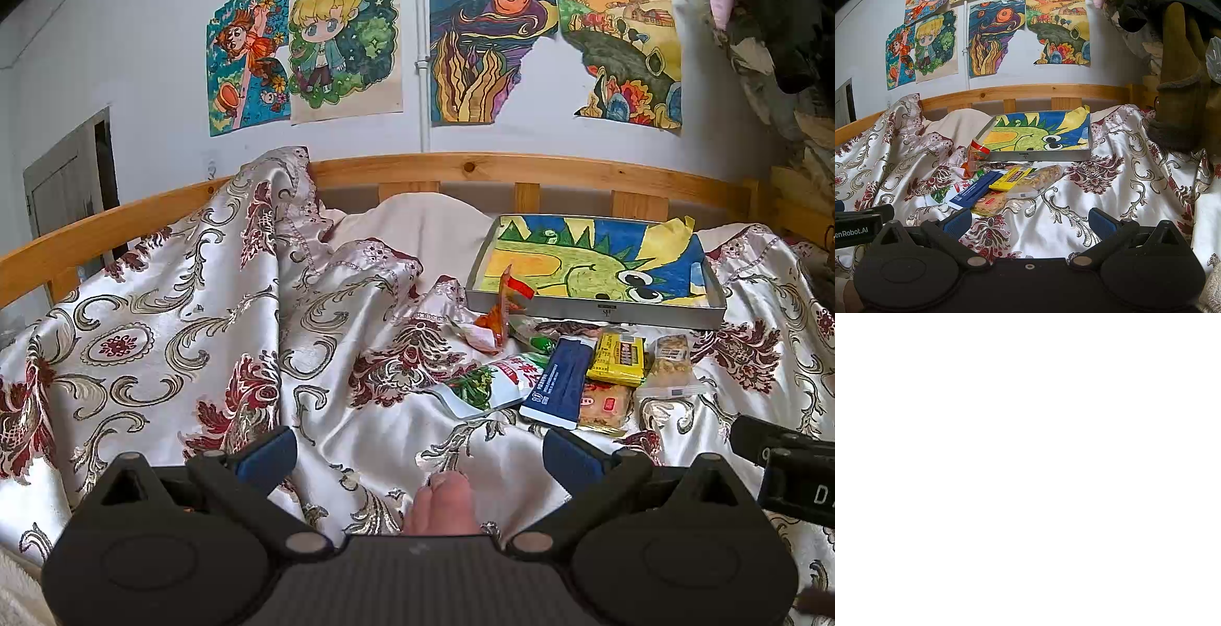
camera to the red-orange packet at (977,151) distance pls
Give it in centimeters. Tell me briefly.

That's 45.1 cm.

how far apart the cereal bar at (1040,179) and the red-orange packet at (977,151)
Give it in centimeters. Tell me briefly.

About 21.8 cm.

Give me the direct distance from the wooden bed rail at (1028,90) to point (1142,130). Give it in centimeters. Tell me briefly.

Around 44.5 cm.

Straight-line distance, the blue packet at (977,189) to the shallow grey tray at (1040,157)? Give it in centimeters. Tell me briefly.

Around 18.6 cm, point to point.

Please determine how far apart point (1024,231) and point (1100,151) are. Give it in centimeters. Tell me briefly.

roughly 30.5 cm

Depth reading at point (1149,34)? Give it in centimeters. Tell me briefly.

The camera is 32.1 cm from point (1149,34).

